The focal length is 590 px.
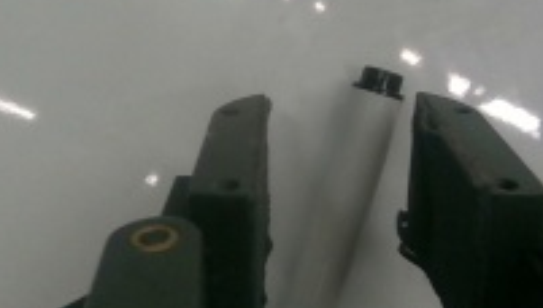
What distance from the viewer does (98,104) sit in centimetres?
12.0

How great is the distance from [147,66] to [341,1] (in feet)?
0.14

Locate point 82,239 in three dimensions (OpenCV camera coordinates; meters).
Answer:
(-0.039, 0.017, 0.123)

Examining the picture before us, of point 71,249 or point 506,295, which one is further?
point 71,249

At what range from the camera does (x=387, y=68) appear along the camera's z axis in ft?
0.38

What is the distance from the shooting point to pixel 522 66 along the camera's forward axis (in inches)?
4.53

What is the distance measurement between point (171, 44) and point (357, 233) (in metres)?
0.05

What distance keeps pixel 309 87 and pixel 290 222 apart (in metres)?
0.03

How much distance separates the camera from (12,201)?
0.404 feet

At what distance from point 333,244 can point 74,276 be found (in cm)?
5.6

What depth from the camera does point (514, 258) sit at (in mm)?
75

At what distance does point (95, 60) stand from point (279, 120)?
0.129 ft

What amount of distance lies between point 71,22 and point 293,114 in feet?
0.16

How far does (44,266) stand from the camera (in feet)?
0.41

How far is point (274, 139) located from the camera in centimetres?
12.0

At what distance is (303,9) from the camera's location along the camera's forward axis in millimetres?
116

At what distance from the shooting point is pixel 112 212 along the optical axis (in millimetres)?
122

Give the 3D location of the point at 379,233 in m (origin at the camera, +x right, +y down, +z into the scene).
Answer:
(0.019, 0.014, 0.106)

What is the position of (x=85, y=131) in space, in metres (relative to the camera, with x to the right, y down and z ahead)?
(-0.038, -0.005, 0.121)
